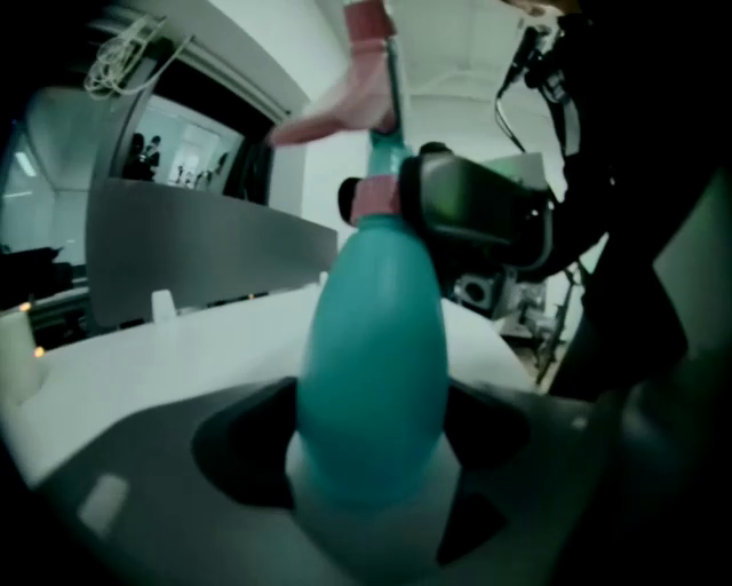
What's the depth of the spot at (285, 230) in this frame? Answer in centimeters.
47.2 cm.
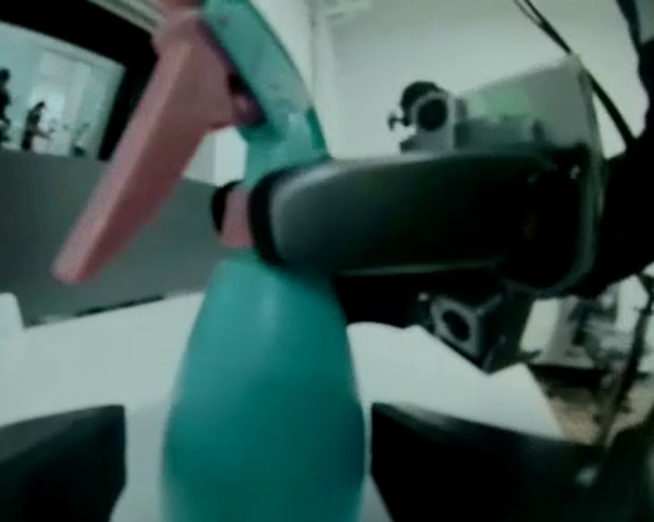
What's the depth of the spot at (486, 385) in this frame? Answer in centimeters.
26.0 cm.
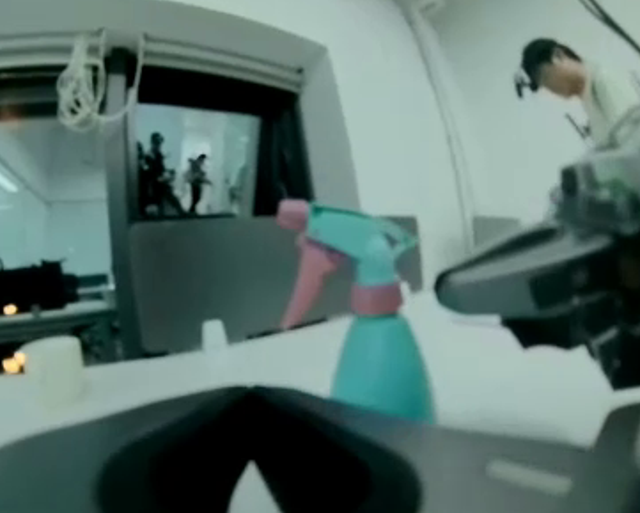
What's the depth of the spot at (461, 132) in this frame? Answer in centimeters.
167.8 cm.
